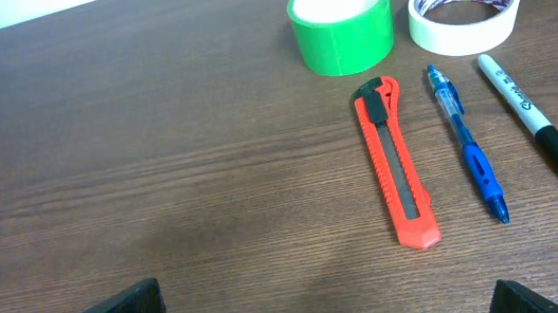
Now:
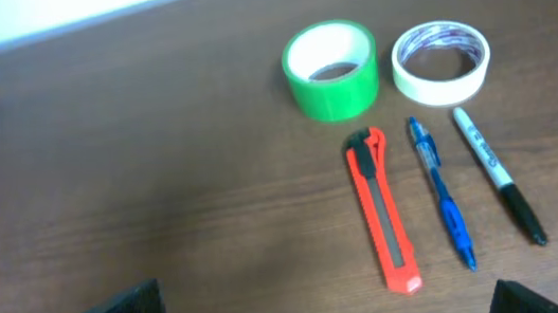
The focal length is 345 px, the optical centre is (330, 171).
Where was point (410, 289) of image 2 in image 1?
[426, 244]
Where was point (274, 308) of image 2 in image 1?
[262, 267]
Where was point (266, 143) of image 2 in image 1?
[267, 98]
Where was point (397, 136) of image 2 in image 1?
[414, 87]
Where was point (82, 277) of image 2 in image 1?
[54, 234]
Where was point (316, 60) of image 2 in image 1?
[325, 14]
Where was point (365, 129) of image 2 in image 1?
[377, 79]
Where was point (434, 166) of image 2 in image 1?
[456, 113]
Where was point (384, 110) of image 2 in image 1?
[399, 63]
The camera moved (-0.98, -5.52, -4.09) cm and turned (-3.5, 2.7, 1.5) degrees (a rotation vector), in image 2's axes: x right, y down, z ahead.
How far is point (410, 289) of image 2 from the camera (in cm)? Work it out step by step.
In image 1: (426, 244)
Lens distortion: small
Corrected for the turn = (426, 244) rotated by (3.5, -2.7, -1.5) degrees = (409, 219)
Parallax in y = 219 − 289 = -70 px
Pixels from centre = 219 − 171 = 48 px
Depth = (focal length × move down − pixels from centre × move ahead) / parallax = (345 × (-5.52) − 48 × (-4.09)) / (-70) = (-1904.4 − (-196.32)) / (-70) = -1708.08 / (-70) = 24.4 cm
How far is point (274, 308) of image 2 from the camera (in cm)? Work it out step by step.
In image 1: (262, 267)
Lens distortion: small
Corrected for the turn = (262, 267) rotated by (3.5, -2.7, -1.5) degrees = (248, 247)
Parallax in y = 247 − 308 = -61 px
Pixels from centre = 247 − 171 = 76 px
Depth = (focal length × move down − pixels from centre × move ahead) / parallax = (345 × (-5.52) − 76 × (-4.09)) / (-61) = (-1904.4 − (-310.84)) / (-61) = -1593.56 / (-61) = 26.1 cm
